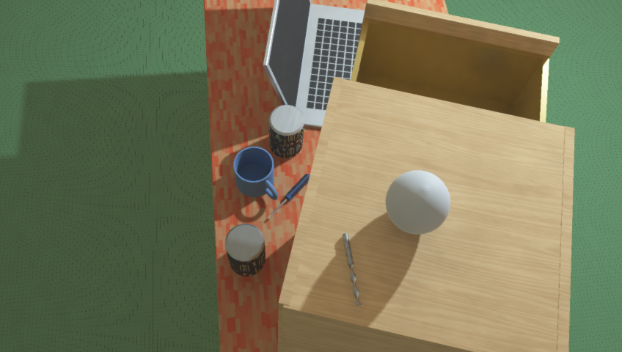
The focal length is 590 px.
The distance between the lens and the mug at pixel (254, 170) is 1.28 m.
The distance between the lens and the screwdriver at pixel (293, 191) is 1.25 m.
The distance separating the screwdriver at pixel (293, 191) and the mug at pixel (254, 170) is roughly 0.10 m.
